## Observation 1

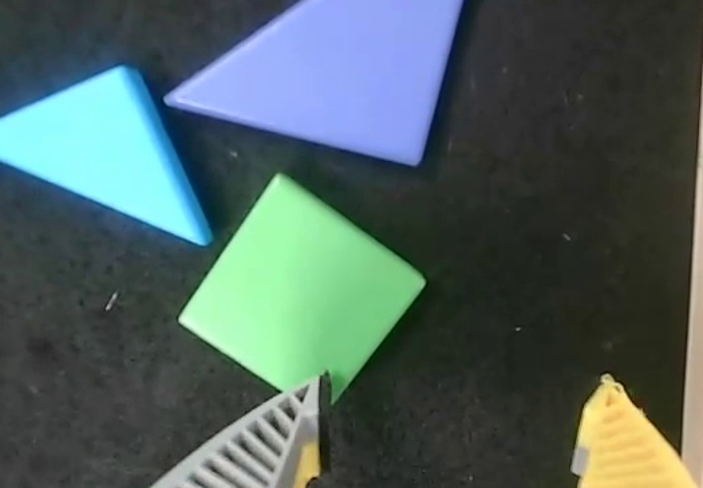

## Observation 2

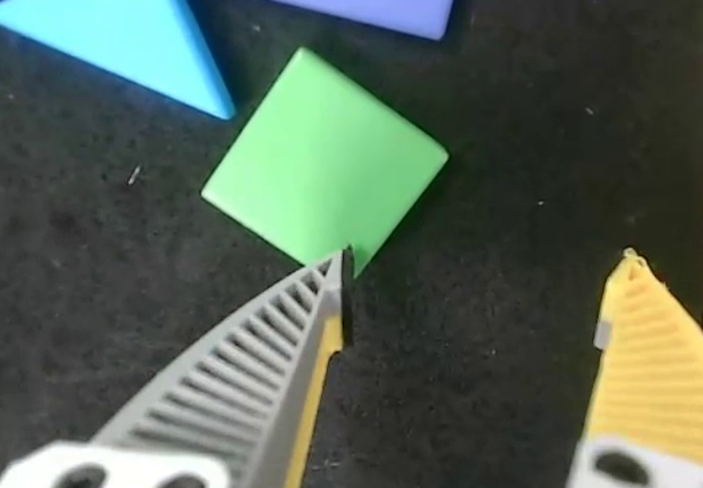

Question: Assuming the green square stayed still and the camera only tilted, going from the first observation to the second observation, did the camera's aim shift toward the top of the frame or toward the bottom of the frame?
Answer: toward the bottom of the frame

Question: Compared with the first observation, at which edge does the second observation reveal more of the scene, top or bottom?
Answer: bottom

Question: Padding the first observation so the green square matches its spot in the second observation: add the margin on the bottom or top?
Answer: bottom

